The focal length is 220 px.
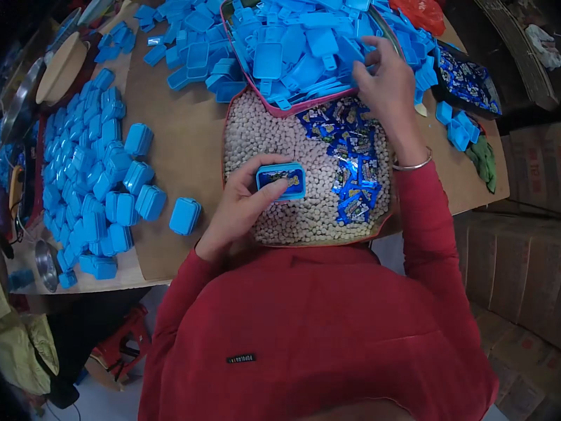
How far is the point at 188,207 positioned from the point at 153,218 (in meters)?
0.09

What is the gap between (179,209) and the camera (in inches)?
13.18

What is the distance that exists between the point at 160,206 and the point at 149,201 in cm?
2.6

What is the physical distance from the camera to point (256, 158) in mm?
261

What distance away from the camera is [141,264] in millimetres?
386

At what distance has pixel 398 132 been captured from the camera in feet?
0.71

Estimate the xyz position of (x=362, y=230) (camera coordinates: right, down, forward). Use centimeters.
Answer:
(14.3, 3.4, 35.6)

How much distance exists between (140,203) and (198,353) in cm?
28.7

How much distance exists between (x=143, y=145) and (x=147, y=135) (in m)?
0.02

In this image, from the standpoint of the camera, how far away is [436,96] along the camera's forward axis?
0.39 metres

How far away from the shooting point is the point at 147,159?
0.38m

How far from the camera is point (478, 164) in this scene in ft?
1.27

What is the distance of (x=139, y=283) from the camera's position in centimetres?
38.3

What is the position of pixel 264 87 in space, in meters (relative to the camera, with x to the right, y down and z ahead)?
(-0.024, -0.168, 0.261)

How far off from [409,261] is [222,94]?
0.45m

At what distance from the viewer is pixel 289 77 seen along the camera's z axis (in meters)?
0.27

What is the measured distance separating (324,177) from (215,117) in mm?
237

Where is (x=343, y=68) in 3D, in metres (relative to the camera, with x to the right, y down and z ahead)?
(0.095, -0.227, 0.279)
